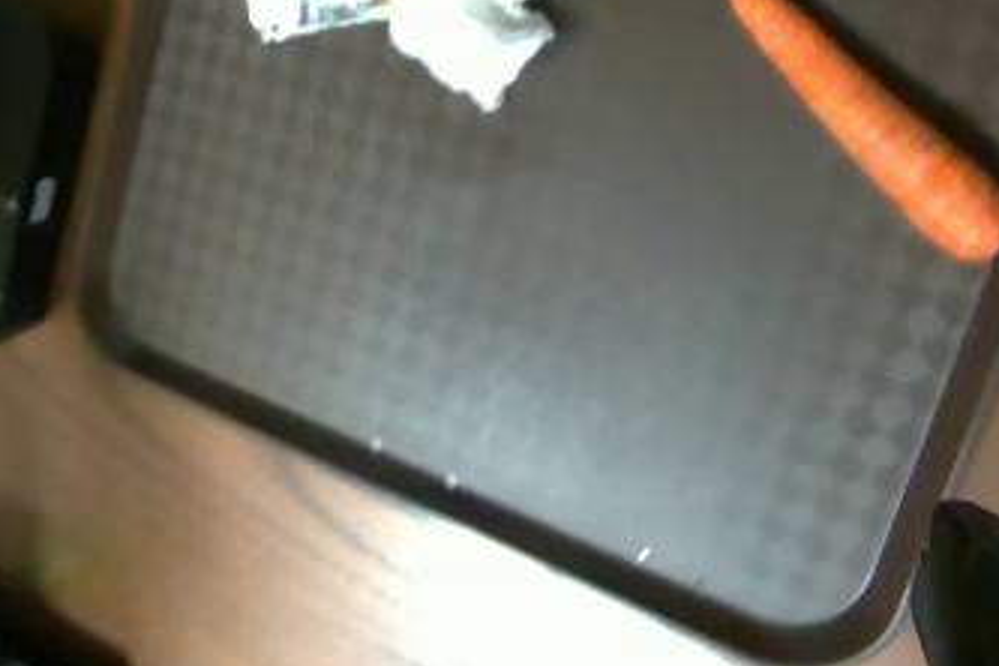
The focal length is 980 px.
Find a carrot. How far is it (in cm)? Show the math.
Position in the image: (871, 157)
Endpoints: (837, 146), (894, 89)
Size in the image = sqrt((894 - 837)^2 + (146 - 89)^2) = 81 px
True size ≈ 2.9 cm
Depth = focal length * true size / size in the image = 980 * 2.9 / 81 = 35.1 cm
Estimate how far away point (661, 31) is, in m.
0.398
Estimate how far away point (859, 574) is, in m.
0.378
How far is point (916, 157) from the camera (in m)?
0.343
